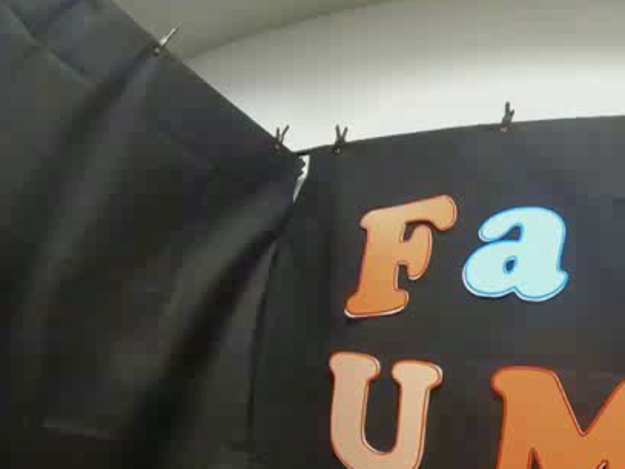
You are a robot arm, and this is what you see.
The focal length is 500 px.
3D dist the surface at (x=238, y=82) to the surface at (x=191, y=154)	5.6 ft
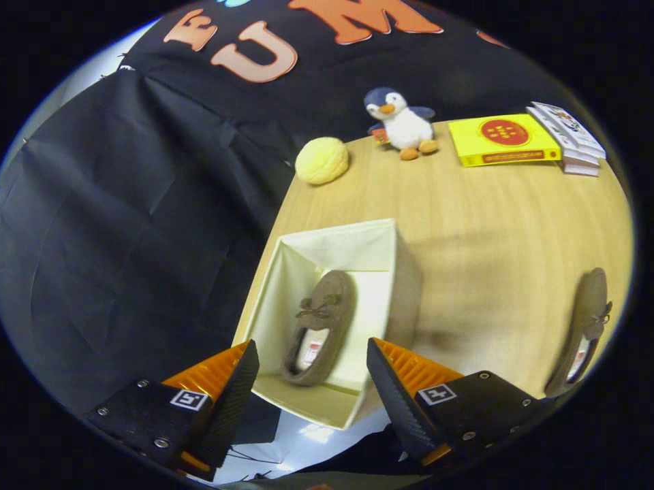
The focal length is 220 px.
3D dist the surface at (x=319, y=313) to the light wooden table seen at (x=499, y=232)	1.2 ft
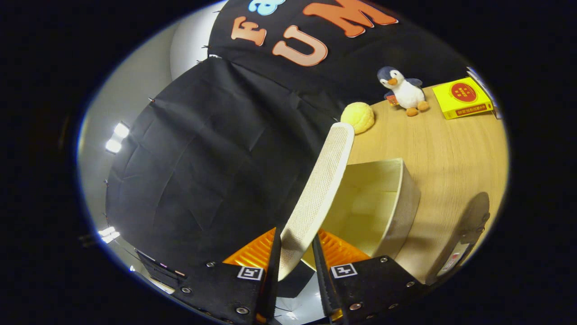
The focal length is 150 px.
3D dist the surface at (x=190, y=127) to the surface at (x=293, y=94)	2.6 ft
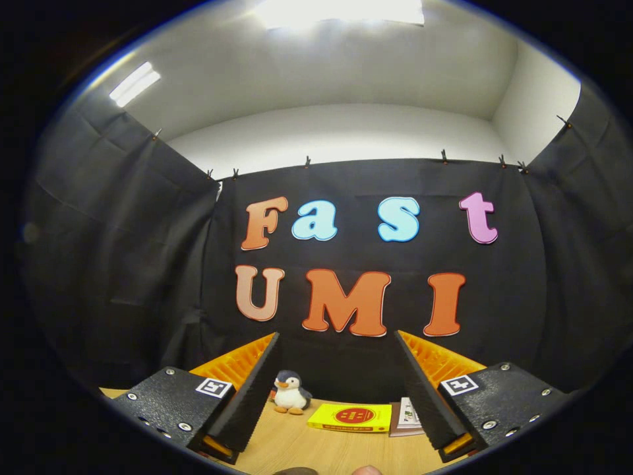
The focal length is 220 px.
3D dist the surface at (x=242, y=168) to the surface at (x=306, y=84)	4.2 ft
